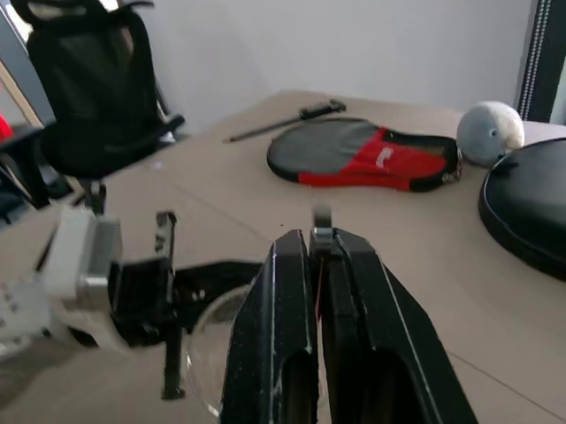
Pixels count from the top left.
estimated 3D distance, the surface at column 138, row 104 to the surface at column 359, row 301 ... 108.3 cm
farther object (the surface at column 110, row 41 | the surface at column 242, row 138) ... the surface at column 110, row 41
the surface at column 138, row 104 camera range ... 100.7 cm
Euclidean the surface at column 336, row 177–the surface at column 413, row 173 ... 9.4 cm
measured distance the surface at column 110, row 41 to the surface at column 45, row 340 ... 104.0 cm
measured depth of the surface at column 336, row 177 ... 45.2 cm
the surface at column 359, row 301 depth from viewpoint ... 6.4 cm
